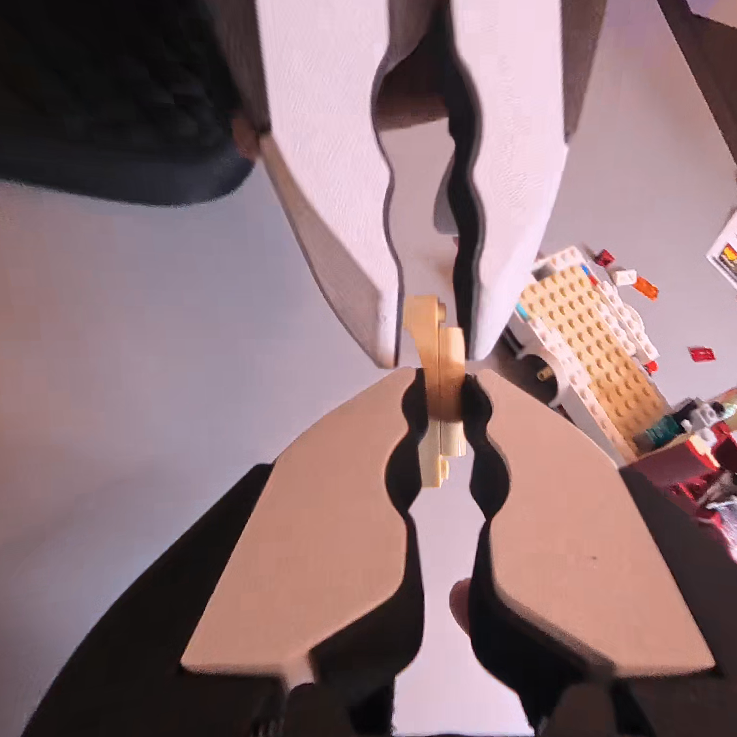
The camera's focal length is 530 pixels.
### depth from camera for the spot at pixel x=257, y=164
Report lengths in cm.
27 centimetres

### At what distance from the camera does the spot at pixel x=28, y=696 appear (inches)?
6 inches

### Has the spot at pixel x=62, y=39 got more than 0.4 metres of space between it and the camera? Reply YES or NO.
NO

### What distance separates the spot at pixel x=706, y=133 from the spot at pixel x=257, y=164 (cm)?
37 centimetres

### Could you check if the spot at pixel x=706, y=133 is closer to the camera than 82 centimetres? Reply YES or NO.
YES

